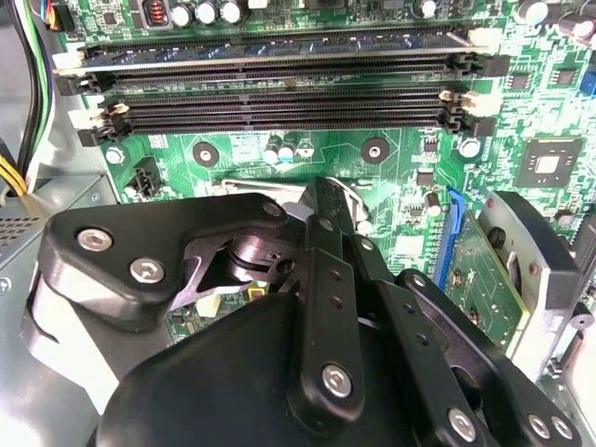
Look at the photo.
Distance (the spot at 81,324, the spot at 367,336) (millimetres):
61
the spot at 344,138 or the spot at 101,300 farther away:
spot at 344,138
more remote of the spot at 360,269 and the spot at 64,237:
spot at 360,269
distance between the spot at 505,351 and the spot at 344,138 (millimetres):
99
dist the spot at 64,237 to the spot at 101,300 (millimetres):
14
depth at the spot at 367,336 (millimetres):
87
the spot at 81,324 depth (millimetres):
68
